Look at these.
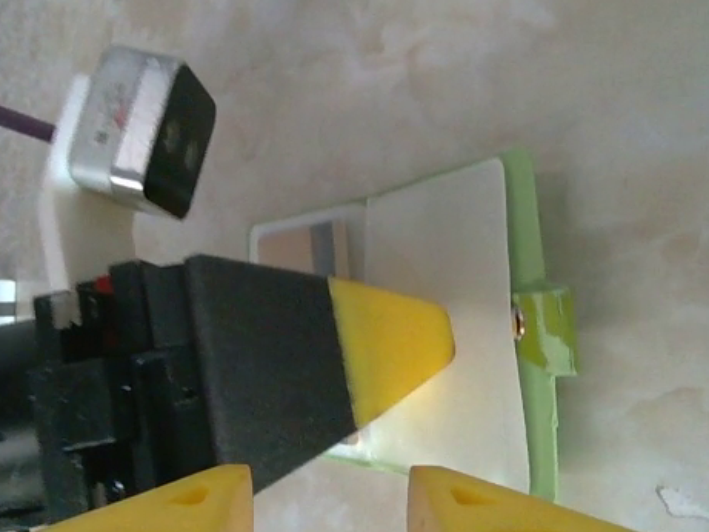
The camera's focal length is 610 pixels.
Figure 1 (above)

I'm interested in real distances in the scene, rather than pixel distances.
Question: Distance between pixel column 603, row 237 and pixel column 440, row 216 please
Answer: Close to 1.9 in.

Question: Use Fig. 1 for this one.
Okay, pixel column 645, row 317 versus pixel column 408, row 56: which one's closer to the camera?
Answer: Should be pixel column 645, row 317.

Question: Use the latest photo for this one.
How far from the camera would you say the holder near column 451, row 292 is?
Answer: About 7.5 in.

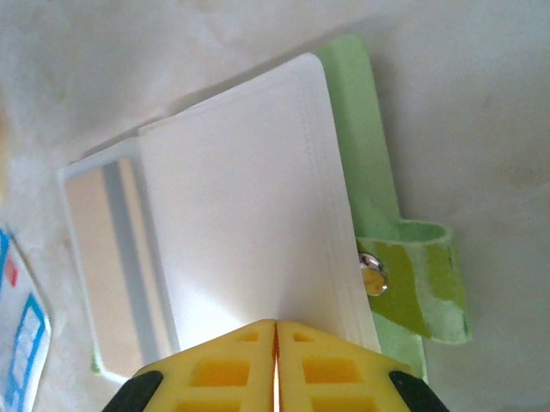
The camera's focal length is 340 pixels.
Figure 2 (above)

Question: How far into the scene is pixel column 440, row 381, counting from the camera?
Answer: Its depth is about 2.9 in.

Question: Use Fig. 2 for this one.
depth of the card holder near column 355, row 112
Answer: That's 2.9 in.

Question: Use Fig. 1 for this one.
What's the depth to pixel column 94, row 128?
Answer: Close to 6.4 in.

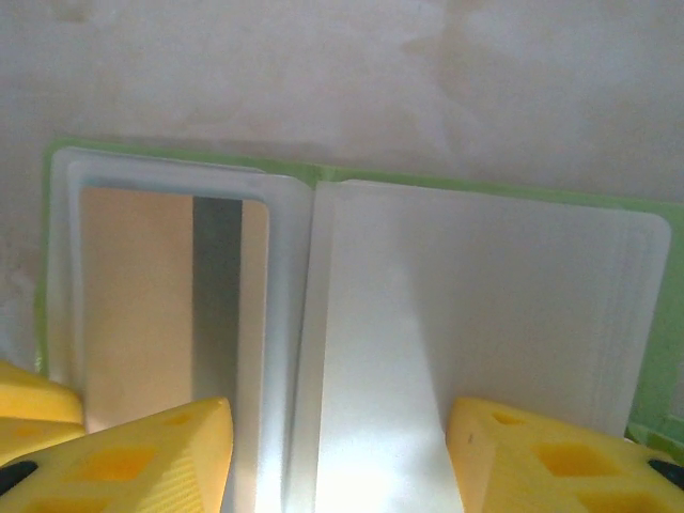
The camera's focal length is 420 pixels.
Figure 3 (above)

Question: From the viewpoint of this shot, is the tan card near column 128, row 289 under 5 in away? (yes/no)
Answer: Yes.

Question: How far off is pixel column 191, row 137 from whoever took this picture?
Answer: The camera is 4.2 in from pixel column 191, row 137.

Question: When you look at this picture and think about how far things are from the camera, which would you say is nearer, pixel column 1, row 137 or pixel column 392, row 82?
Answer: Pixel column 392, row 82 is nearer.

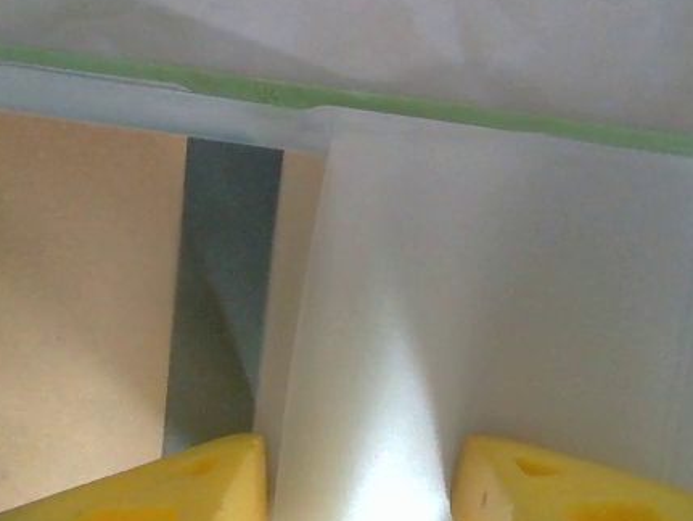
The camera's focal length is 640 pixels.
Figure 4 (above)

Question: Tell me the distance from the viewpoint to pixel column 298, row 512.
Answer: Roughly 3.7 in from the viewpoint.

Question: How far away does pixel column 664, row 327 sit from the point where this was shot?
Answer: The depth is 3.1 in.

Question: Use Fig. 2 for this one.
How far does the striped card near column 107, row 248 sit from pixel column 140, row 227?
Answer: About 1.0 in.

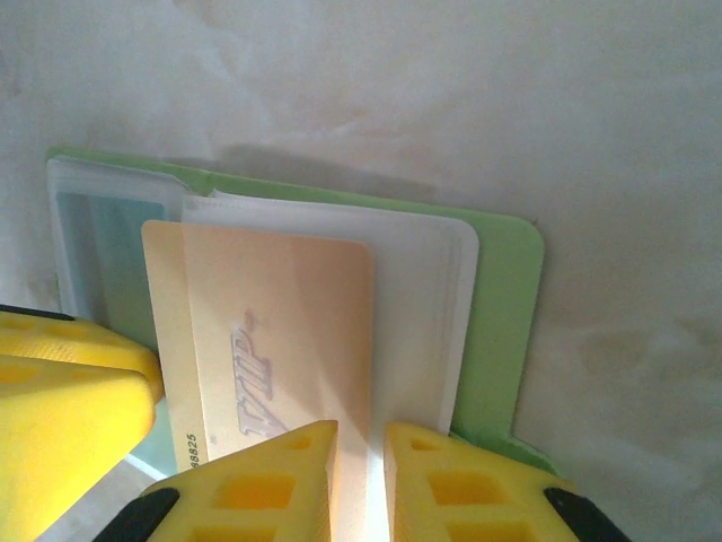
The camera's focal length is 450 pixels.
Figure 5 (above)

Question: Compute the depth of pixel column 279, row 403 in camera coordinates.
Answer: Roughly 4.0 in from the viewpoint.

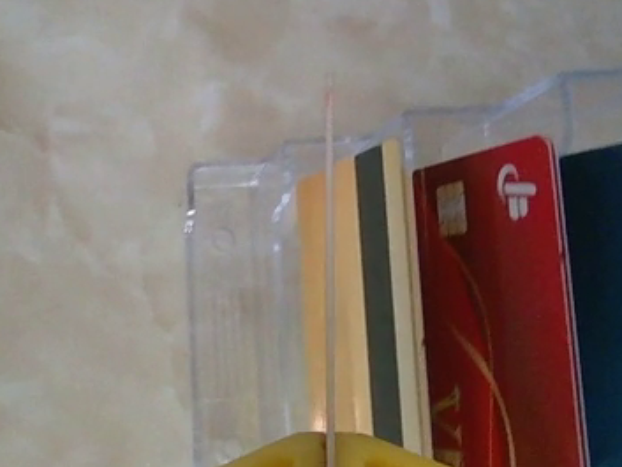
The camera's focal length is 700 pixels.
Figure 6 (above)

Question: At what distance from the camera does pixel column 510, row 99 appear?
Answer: It's 8.8 in away.

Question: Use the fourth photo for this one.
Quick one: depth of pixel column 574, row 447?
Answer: It's about 3.3 in away.

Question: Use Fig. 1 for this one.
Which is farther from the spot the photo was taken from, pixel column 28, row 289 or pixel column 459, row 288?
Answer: My answer is pixel column 28, row 289.

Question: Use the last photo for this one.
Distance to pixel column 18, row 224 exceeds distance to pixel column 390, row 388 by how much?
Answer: Something like 2.6 in.

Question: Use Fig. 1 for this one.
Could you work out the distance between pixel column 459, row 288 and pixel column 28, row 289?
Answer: About 17.6 in.

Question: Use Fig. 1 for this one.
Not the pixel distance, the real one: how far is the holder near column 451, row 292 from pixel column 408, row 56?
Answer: Roughly 3.7 in.

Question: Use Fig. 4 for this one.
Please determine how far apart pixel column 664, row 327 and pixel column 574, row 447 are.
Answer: Just about 0.8 in.

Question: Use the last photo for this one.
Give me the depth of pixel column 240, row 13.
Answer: 8.7 in, roughly.

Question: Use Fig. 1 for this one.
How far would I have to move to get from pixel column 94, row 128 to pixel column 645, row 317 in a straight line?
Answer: approx 6.3 in

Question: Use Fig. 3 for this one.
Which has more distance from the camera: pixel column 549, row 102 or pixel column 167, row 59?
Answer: Pixel column 167, row 59 sits farther back.

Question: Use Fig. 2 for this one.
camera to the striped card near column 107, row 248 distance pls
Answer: Estimated at 5.4 in.

